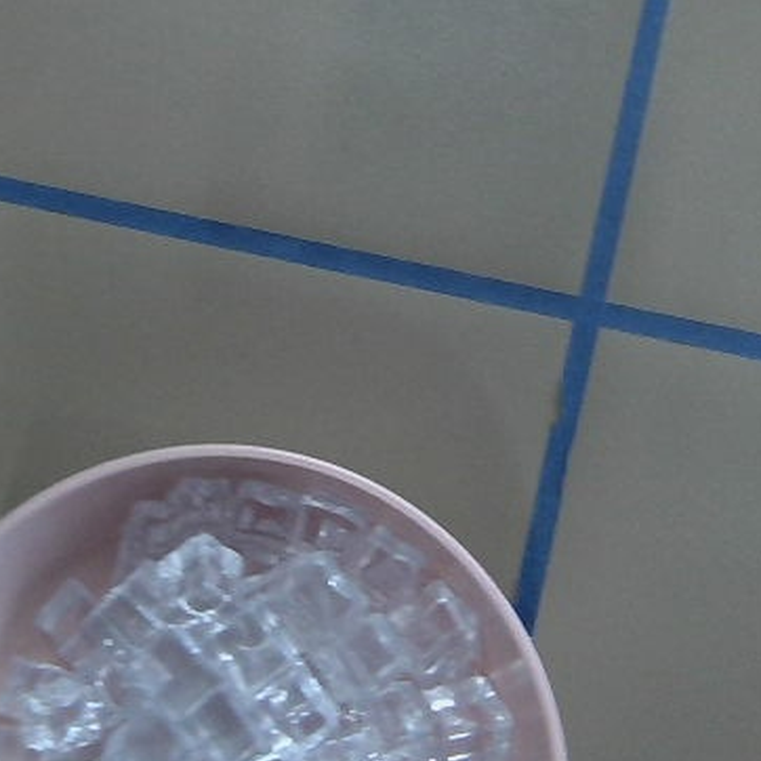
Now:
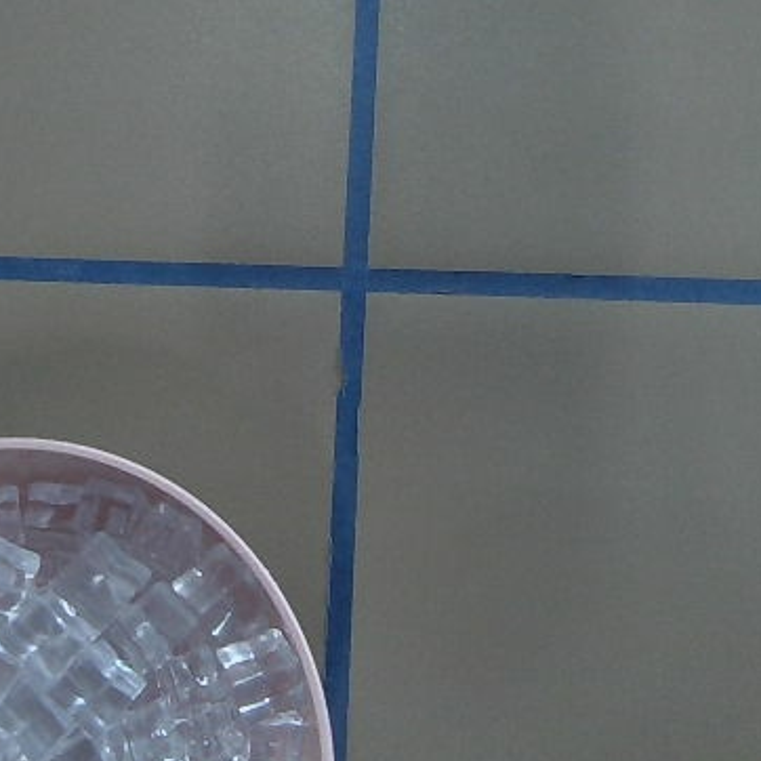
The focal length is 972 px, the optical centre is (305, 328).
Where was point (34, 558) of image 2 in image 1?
[237, 559]
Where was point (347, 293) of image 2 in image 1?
[579, 324]
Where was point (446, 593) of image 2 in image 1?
[630, 655]
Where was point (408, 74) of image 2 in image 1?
[683, 101]
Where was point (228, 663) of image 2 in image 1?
[432, 706]
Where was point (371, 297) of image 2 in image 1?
[603, 333]
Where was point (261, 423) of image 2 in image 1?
[465, 446]
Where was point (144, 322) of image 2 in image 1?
[356, 317]
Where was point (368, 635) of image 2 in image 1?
hidden
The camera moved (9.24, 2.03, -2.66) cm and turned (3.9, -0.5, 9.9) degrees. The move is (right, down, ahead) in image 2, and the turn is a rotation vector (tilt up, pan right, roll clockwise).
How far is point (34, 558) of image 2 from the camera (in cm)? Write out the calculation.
Match in image 1: (237, 559)
Lens distortion: small
Without the rotation = (237, 559) rotated by (-3.9, 0.5, -9.9) degrees = (292, 637)
Parallax in x = 292 − 34 = 258 px
Pixels from centre = 292 − 305 = -13 px
Depth = (focal length × move right − pixels from centre × move ahead) / parallax = (972 × 9.24 − (-13) × (-2.66)) / 258 = (8981.28 − 34.58) / 258 = 8946.7 / 258 = 34.7 cm
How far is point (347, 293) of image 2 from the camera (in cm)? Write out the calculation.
Match in image 1: (579, 324)
Lens distortion: small
Without the rotation = (579, 324) rotated by (-3.9, 0.5, -9.9) degrees = (589, 342)
Parallax in x = 589 − 347 = 242 px
Pixels from centre = 589 − 305 = 284 px
Depth = (focal length × move right − pixels from centre × move ahead) / parallax = (972 × 9.24 − 284 × (-2.66)) / 242 = (8981.28 − (-755.44)) / 242 = 9736.72 / 242 = 40.2 cm
